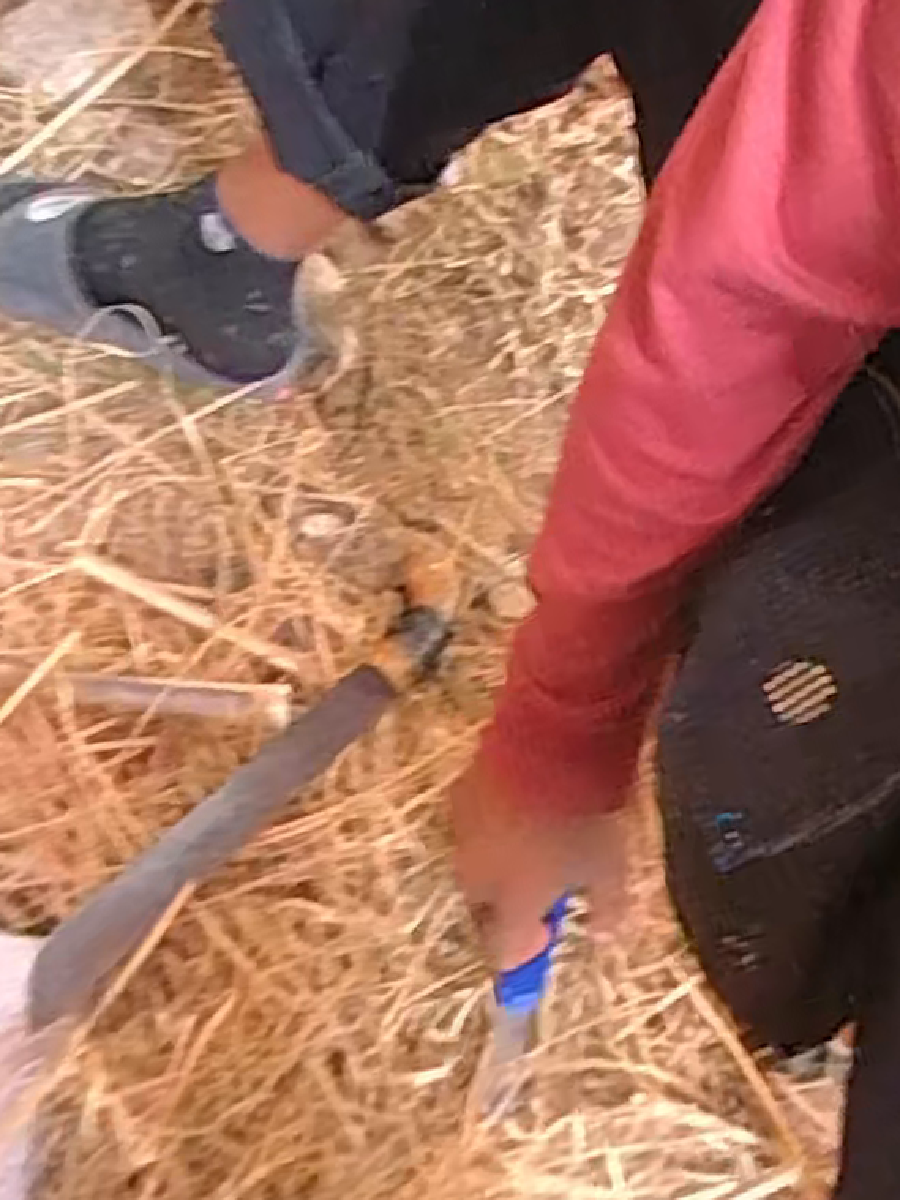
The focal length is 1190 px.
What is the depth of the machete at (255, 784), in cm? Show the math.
Edge pixels: (454, 579), (25, 1023)
True size ≈ 32.3 cm
Size in the image = √((454 - 25)² + (1023 - 579)²) = 617 px
Depth = focal length × true size / size in the image = 1190 × 32.3 / 617 = 62.3 cm
